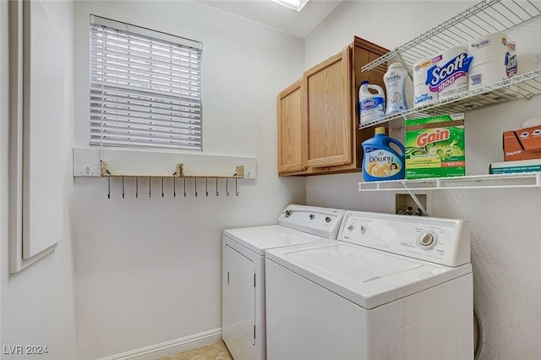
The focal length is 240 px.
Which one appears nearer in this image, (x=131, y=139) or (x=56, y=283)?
(x=56, y=283)

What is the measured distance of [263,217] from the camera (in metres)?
2.29

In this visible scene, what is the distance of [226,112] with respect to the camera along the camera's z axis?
7.06 feet

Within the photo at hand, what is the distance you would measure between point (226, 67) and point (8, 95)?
5.26ft

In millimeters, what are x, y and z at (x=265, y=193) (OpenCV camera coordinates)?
(-44, 124, 2309)

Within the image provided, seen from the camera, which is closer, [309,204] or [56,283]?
[56,283]

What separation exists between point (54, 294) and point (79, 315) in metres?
0.59

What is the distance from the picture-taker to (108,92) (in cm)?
177

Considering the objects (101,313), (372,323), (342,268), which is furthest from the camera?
(101,313)

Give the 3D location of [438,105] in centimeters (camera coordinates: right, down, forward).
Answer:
(74, -33, 107)

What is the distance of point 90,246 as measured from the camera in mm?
1679

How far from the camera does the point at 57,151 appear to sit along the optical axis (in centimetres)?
120

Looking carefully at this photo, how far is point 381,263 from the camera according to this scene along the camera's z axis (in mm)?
1119

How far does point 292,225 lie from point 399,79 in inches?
51.8

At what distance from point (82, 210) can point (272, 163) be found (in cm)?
152

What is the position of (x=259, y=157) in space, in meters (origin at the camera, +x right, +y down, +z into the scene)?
(-0.10, -0.21, 2.29)

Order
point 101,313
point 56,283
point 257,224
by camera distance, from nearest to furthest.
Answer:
point 56,283 → point 101,313 → point 257,224

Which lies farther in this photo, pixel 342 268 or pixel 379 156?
pixel 379 156

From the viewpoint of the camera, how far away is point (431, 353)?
3.00ft

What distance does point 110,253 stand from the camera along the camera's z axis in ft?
5.71

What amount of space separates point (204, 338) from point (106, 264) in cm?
97

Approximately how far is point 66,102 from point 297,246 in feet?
5.46

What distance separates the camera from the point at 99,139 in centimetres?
174
